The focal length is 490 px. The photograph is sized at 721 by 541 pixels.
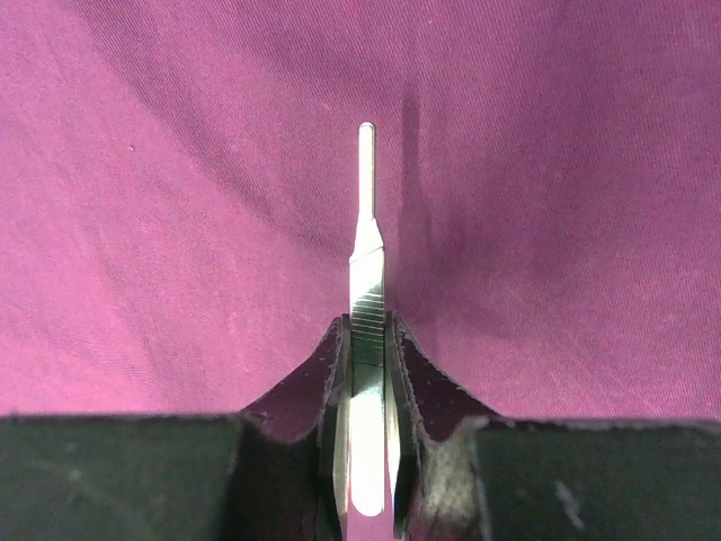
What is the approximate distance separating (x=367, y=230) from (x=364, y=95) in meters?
0.034

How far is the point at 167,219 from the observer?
6.19 inches

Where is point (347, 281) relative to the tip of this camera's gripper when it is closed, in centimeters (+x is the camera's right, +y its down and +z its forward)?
(-0.7, -1.4, 0.1)

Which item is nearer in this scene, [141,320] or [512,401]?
[512,401]

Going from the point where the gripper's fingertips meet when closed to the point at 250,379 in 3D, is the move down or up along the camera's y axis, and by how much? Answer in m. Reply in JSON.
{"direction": "down", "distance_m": 0.024}

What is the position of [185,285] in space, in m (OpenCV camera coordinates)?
(-0.060, 0.005, 0.169)

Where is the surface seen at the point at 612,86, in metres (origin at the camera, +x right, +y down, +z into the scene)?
(0.056, -0.041, 0.106)

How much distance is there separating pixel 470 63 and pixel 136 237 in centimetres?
11.9

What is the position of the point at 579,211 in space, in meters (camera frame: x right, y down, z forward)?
(0.056, -0.015, 0.122)

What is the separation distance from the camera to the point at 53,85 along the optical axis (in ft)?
0.471

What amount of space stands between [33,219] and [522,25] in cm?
16.8

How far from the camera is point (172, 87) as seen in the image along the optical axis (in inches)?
5.29

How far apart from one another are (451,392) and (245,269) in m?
0.092

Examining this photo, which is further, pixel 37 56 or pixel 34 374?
pixel 34 374

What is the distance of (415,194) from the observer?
0.430 ft

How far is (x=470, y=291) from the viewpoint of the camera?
0.464ft

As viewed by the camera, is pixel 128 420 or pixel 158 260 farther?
pixel 158 260

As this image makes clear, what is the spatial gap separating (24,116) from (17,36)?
24 mm

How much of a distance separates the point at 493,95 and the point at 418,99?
0.018 metres

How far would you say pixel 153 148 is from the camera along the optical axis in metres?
0.145

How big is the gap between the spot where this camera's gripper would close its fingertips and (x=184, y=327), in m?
0.074

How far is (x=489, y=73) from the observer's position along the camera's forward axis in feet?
0.366

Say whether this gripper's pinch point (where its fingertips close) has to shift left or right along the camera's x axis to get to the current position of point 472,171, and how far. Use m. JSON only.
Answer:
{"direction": "right", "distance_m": 0.026}

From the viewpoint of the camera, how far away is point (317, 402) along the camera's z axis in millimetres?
83

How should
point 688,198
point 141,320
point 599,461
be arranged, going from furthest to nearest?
1. point 141,320
2. point 688,198
3. point 599,461

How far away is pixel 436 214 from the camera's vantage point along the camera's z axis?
0.132 meters

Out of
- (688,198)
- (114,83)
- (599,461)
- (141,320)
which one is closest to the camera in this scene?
(599,461)
